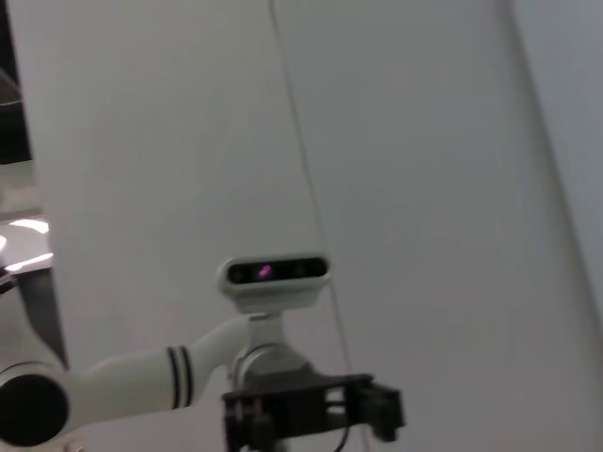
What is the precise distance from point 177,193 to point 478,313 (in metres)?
0.47

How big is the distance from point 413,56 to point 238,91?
26.9cm

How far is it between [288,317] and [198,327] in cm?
13.1

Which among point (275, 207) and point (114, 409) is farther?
point (275, 207)

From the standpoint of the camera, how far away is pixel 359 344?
2.723ft

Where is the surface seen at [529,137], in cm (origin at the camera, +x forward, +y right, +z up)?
(86.6, 33.5, 13.5)

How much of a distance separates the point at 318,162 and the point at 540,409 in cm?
48.1

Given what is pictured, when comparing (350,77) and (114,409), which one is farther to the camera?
(350,77)

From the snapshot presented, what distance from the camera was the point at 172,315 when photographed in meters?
0.82

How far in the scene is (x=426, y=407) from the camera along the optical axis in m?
0.82

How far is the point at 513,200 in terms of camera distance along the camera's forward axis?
85.7 centimetres

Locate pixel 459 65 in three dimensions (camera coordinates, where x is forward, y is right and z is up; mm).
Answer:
(872, 230, 246)

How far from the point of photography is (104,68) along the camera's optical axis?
2.787 ft

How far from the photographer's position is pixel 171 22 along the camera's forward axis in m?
0.86

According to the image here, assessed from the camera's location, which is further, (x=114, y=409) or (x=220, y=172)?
(x=220, y=172)

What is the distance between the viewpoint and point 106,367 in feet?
1.83

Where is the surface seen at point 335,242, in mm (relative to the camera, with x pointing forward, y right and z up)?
(841, 42, -22)

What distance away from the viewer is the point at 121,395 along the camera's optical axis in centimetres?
55.2

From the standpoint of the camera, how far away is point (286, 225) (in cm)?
84.0

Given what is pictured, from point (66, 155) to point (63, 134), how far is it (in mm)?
32

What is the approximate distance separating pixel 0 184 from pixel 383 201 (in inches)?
151.75
